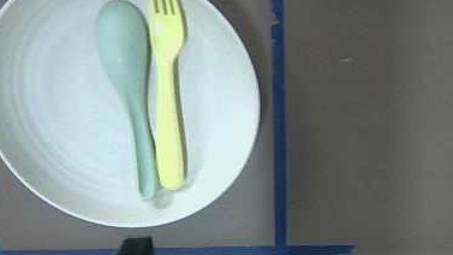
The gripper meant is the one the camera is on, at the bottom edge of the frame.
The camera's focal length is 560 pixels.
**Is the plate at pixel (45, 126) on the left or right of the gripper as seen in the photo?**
Left

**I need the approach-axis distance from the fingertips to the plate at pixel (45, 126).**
26.4 centimetres

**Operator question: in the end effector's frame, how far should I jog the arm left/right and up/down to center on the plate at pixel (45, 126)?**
Left 19.7 centimetres; down 2.9 centimetres

